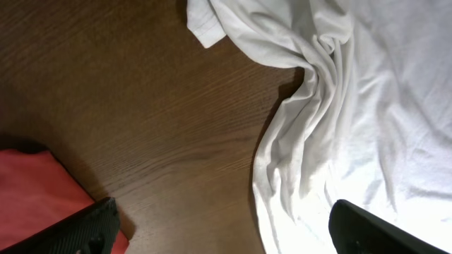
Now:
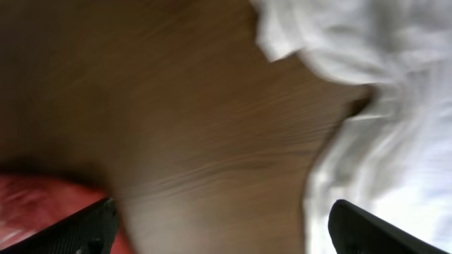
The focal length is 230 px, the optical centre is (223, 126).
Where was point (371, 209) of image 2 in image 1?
[311, 185]
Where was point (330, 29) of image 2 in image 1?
[254, 15]
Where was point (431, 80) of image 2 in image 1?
[348, 60]
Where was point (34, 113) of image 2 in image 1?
out of view
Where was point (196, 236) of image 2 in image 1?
[151, 235]
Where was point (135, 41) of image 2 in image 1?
[54, 34]
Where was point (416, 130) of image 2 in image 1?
[341, 107]
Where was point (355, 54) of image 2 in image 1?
[280, 38]
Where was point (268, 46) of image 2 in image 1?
[198, 34]
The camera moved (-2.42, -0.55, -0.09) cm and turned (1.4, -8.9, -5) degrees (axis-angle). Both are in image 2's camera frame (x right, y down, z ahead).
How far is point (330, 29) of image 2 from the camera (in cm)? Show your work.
Match in image 1: (254, 15)
Lens distortion: small
Corrected for the turn = (254, 15) rotated by (-1.4, 8.9, 5) degrees = (301, 23)
Parallax in x = 301 - 330 = -29 px
Pixels from centre = 301 - 223 = 78 px
Depth = (focal length * move right - pixels from centre * move ahead) / parallax = (230 * (-2.42) - 78 * (-0.09)) / (-29) = (-556.6 - (-7.02)) / (-29) = -549.58 / (-29) = 19.0 cm
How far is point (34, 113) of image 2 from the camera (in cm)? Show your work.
Match in image 1: out of view, so can't triangulate
Depth: about 31.0 cm
